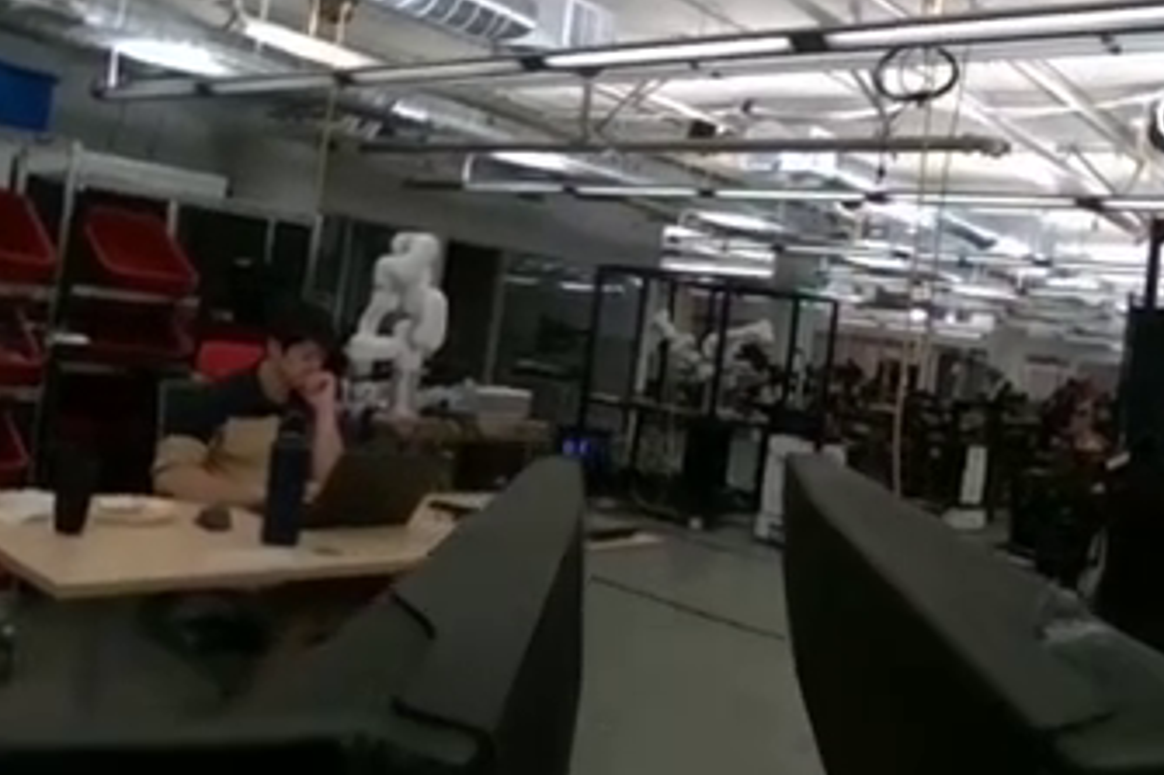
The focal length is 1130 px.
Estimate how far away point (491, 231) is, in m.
5.865
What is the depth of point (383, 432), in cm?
335.2
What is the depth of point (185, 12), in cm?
507.5
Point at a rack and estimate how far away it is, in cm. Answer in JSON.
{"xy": [682, 415], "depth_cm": 580.8}
